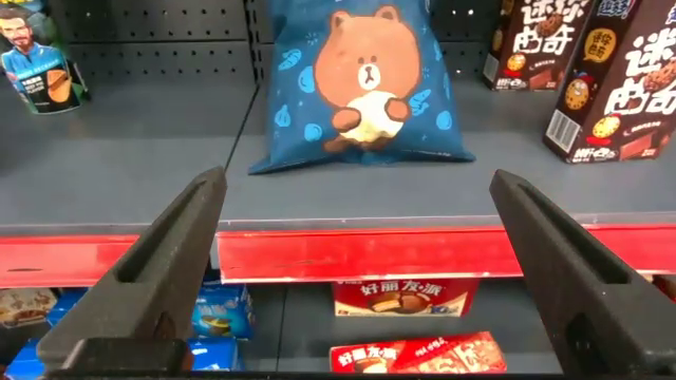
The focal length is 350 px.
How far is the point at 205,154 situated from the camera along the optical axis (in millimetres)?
338

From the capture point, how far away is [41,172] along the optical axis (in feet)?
1.037

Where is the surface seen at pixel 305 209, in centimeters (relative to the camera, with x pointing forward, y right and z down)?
(27.4, -2.4, 1.5)

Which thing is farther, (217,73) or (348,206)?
(217,73)

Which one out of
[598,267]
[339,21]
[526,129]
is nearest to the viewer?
[598,267]

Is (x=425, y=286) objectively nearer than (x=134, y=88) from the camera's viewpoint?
No

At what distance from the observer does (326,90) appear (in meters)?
0.264

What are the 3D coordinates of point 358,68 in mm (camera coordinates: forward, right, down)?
(259, 16, -91)

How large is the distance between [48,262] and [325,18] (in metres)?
0.281

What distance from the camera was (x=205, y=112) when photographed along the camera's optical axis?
40.6 cm

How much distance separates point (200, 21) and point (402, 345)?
508 millimetres

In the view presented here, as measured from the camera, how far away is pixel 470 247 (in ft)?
0.883

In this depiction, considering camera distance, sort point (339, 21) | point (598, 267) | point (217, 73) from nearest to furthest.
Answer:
point (598, 267) → point (339, 21) → point (217, 73)

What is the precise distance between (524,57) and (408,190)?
10.85 inches

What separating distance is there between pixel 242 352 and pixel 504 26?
2.039ft

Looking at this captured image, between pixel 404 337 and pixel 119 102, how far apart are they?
1.845 feet

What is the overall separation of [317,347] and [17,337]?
0.533 m

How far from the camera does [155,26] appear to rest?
1.406 ft

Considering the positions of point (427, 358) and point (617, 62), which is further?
point (427, 358)

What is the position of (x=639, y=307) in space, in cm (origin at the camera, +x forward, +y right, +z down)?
(7.0, 6.1, 2.4)

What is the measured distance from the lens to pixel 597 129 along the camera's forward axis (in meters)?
0.296

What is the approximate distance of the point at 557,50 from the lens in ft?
1.404

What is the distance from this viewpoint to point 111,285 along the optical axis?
7.4 cm
